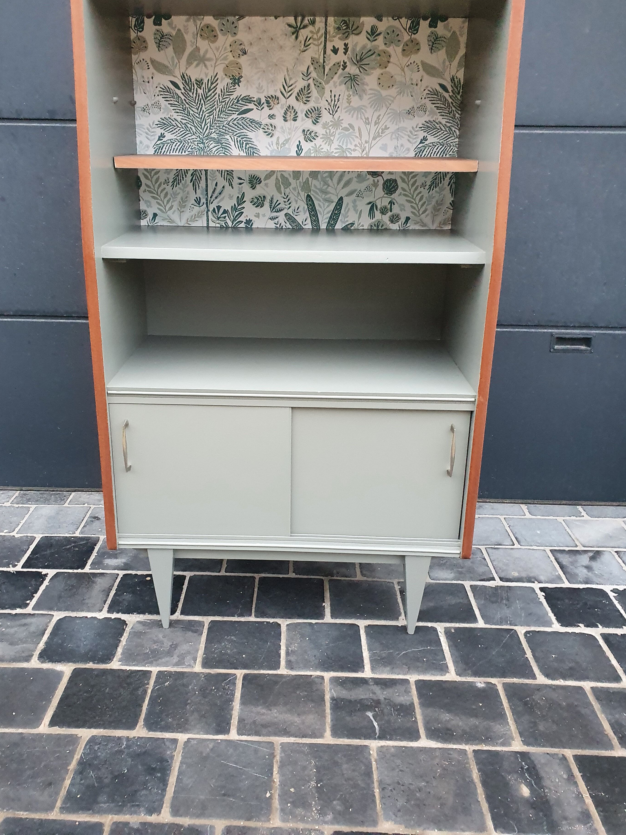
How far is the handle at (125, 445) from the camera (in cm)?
133.0
